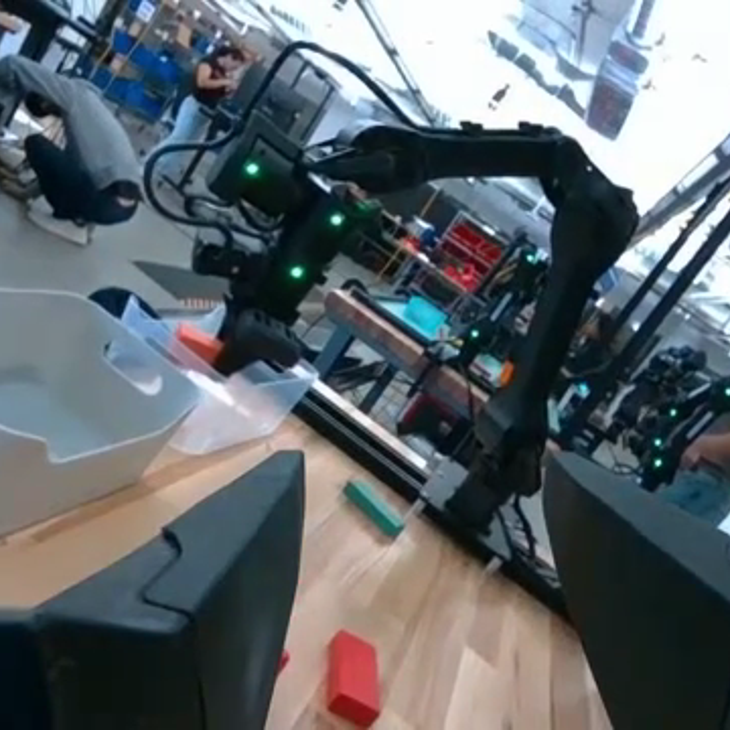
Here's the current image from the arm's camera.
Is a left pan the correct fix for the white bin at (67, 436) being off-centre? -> yes
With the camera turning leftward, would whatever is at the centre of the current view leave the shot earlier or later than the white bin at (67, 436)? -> earlier
